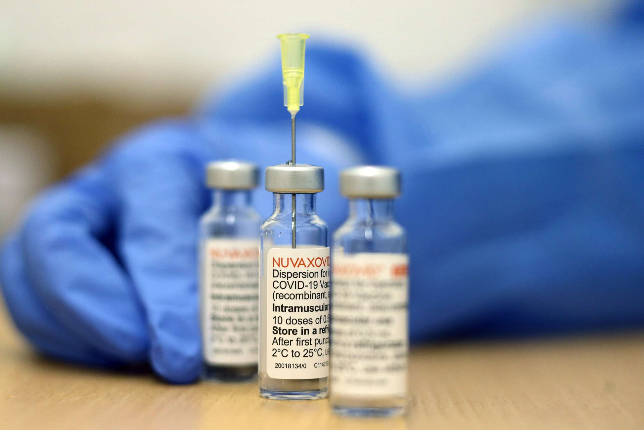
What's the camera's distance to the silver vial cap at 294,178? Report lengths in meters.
Its depth is about 0.236 meters.
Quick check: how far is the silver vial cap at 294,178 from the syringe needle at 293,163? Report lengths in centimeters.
I'd say 0.8 centimeters.
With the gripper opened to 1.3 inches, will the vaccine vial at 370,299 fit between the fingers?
Yep.
